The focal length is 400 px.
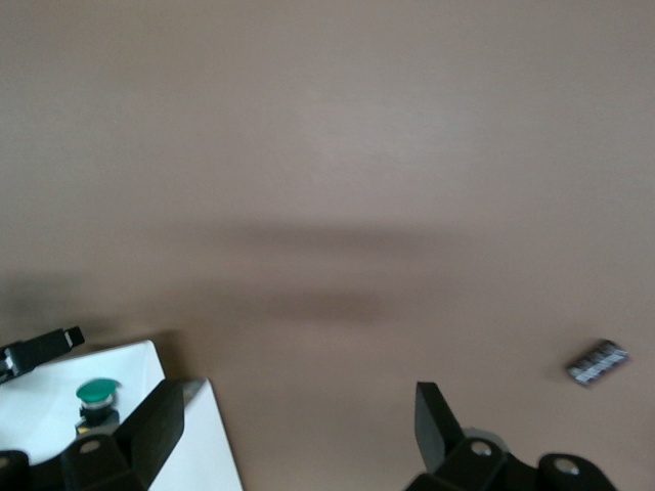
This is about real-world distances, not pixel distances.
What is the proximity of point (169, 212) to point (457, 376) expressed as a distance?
42.2 cm

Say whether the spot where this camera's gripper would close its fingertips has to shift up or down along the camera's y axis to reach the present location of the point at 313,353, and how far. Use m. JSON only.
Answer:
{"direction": "down", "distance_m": 0.078}

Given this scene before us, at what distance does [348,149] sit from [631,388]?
459 millimetres

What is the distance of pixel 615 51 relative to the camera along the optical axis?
430 mm

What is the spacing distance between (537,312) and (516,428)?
0.516 ft

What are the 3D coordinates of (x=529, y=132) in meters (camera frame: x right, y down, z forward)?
(0.228, -0.131, 0.450)

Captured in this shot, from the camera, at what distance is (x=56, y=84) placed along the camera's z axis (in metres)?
0.482

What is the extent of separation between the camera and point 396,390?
0.513 m

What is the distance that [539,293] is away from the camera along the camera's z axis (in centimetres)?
47.8

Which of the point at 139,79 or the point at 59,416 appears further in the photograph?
the point at 59,416

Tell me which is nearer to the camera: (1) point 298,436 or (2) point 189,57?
(2) point 189,57

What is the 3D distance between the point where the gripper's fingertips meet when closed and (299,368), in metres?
0.370

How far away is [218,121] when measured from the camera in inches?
18.68

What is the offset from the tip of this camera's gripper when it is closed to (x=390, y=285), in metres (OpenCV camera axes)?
(0.086, -0.012, 0.328)

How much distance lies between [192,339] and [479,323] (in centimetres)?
37.0

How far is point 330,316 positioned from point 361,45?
12.78 inches

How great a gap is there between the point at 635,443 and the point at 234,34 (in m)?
0.706

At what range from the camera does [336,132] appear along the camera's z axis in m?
0.466

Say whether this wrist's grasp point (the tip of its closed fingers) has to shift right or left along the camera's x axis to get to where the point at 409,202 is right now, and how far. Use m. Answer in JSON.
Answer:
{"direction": "right", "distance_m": 0.106}

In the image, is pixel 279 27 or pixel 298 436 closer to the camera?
pixel 279 27

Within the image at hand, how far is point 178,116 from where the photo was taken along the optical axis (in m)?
0.477

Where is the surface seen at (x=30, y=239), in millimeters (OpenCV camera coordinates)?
(-396, -10, 518)

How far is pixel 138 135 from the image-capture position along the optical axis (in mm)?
485

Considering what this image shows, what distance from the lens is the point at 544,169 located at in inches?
17.92

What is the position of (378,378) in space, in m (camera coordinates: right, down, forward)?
(0.062, 0.171, 0.513)
